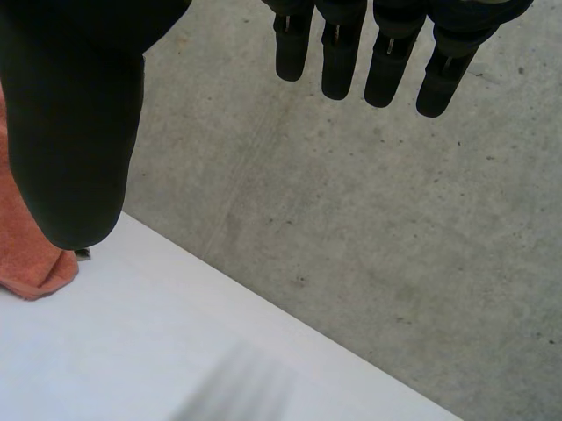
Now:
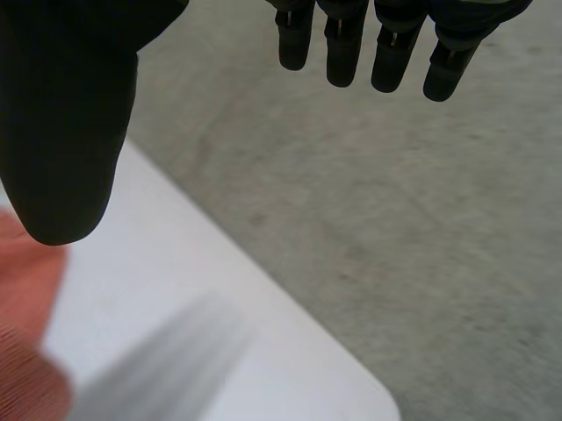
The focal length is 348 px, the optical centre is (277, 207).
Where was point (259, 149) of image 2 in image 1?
[287, 213]
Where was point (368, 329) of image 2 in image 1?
[438, 367]
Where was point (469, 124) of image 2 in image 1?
[481, 148]
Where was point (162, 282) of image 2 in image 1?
[237, 372]
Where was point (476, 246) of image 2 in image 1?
[523, 260]
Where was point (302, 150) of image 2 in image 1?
[329, 205]
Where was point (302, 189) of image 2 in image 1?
[337, 243]
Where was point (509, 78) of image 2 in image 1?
[506, 99]
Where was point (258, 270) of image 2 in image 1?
[313, 332]
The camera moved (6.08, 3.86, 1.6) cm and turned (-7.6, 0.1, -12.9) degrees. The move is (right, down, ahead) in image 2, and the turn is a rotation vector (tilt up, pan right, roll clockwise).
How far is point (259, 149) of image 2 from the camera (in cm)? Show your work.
Same point in image 1: (287, 213)
Lens distortion: small
With the camera's turn undone = (287, 213) rotated by (7.6, -0.1, 12.9) degrees = (290, 169)
Parallax in x = 290 − 259 = 31 px
Pixels from centre = 290 − 277 = 13 px
Depth = (focal length × move right − pixels from centre × move ahead) / parallax = (348 × 6.08 − 13 × 1.6) / 31 = (2115.84 − 20.8) / 31 = 2095.04 / 31 = 67.6 cm
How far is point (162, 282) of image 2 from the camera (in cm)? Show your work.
Same point in image 1: (237, 372)
Lens distortion: small
With the camera's turn undone = (237, 372) rotated by (7.6, -0.1, 12.9) degrees = (209, 307)
Parallax in x = 209 − 162 = 47 px
Pixels from centre = 209 − 277 = -68 px
Depth = (focal length × move right − pixels from centre × move ahead) / parallax = (348 × 6.08 − (-68) × 1.6) / 47 = (2115.84 − (-108.8)) / 47 = 2224.64 / 47 = 47.3 cm
